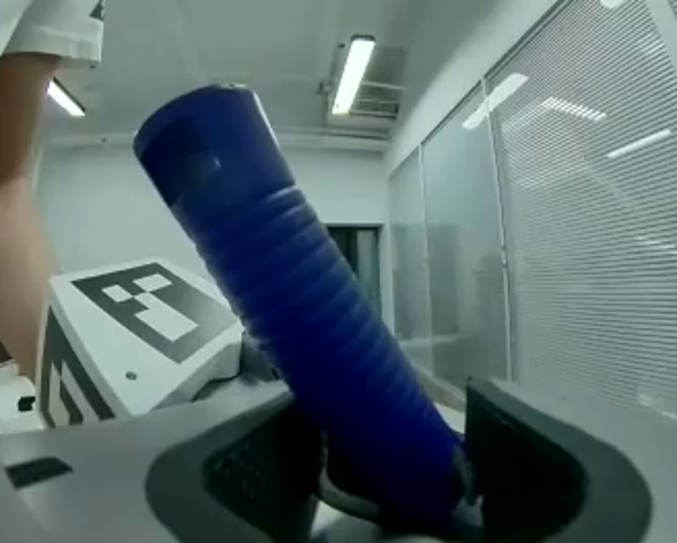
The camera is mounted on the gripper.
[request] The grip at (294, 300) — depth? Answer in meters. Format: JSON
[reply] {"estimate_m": 0.07}
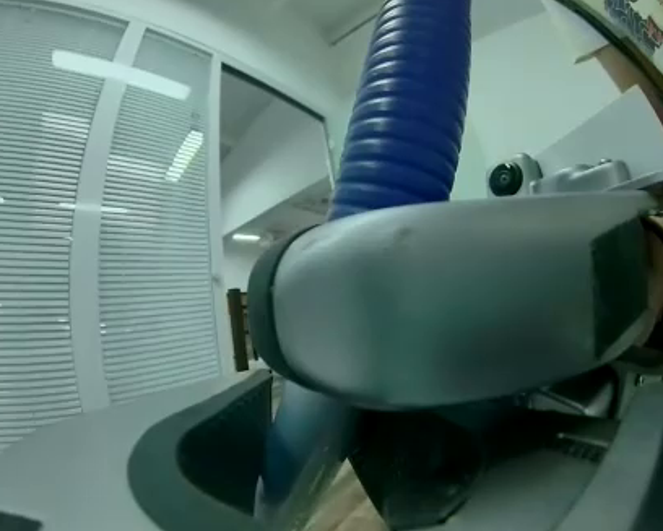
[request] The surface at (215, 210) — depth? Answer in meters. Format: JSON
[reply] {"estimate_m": 0.90}
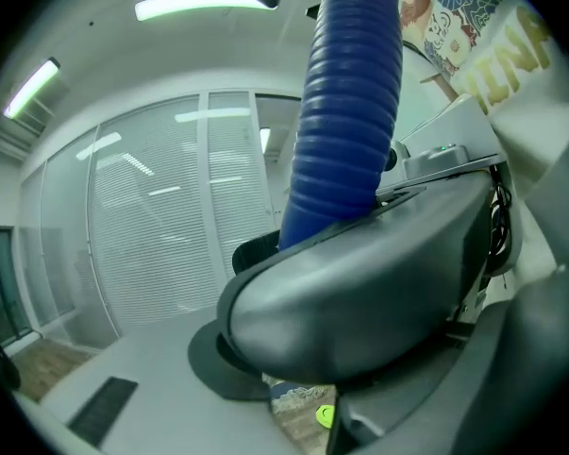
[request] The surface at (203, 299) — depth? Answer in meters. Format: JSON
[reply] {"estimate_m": 0.96}
